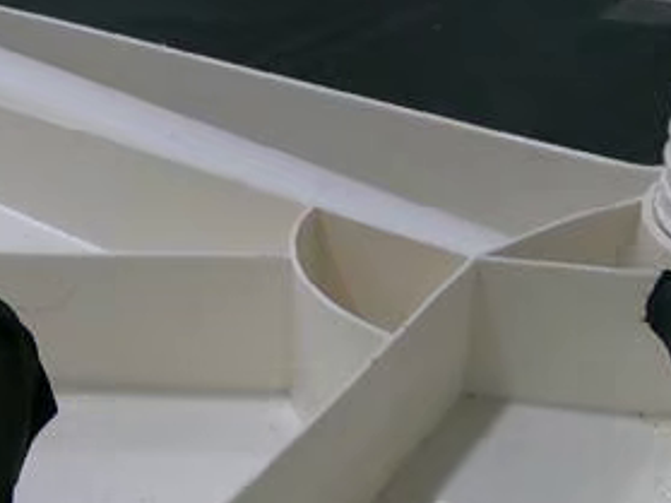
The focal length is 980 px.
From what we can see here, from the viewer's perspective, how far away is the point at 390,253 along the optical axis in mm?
228

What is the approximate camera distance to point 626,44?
42.0cm

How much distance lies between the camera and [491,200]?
0.808 feet

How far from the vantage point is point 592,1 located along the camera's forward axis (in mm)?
474

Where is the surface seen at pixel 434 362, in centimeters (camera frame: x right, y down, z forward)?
(2.0, 2.2, 19.8)

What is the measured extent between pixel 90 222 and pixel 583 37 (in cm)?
24.9

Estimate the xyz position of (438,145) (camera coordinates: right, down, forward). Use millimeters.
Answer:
(27, -26, 254)

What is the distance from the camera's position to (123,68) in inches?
11.67

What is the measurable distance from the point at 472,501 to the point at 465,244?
0.061m

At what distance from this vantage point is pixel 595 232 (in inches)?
8.85

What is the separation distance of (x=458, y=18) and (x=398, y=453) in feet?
0.994

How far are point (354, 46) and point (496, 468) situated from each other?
0.844ft

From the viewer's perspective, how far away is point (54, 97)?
0.291 meters

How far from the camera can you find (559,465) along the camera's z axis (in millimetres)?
192

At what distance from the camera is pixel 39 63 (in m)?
0.310

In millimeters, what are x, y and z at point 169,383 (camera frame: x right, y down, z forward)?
(-37, 30, 220)
